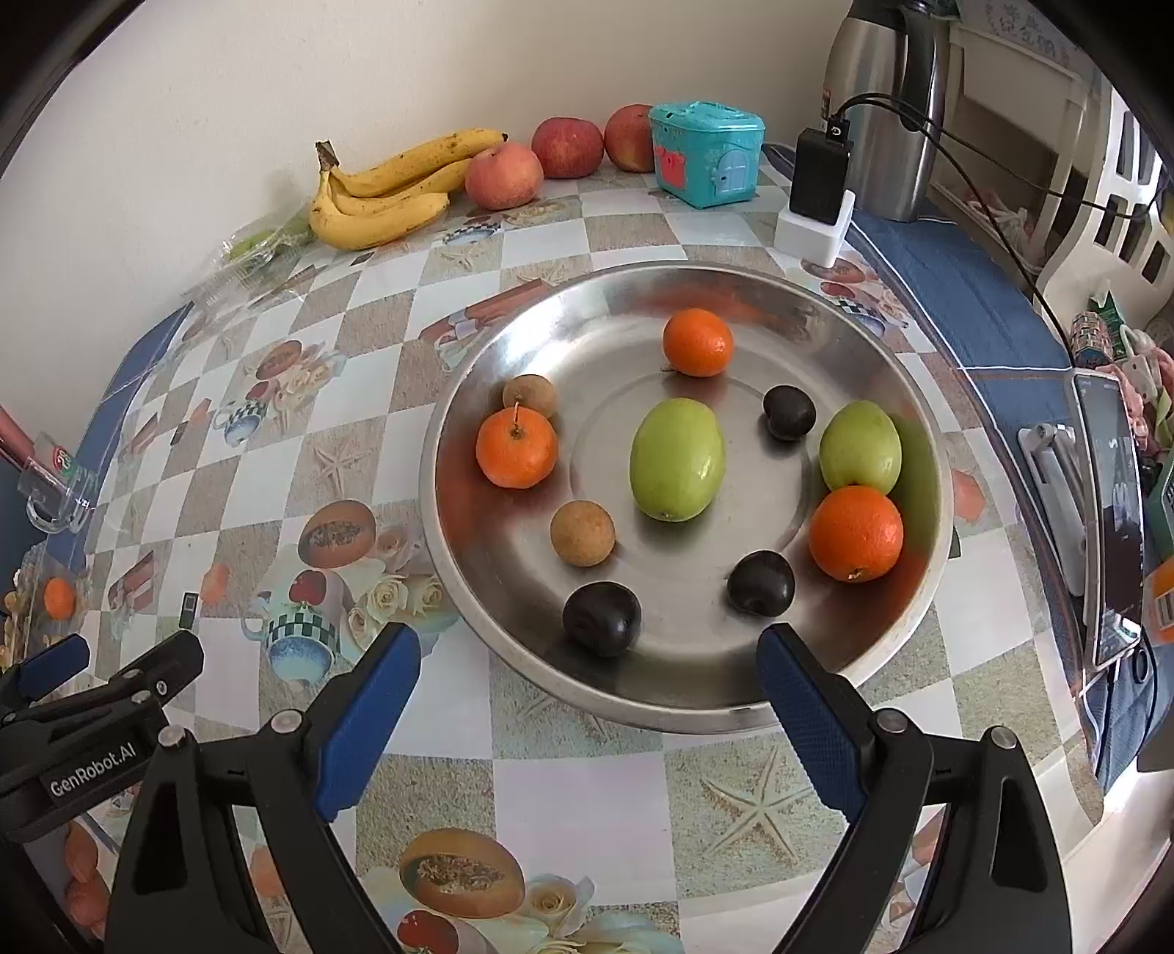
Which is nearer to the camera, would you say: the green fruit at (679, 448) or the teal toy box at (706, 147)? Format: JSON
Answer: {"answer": "green fruit"}
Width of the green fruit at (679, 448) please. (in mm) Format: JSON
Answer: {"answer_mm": 36}
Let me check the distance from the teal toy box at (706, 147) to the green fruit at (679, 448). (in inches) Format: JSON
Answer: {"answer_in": 10.8}
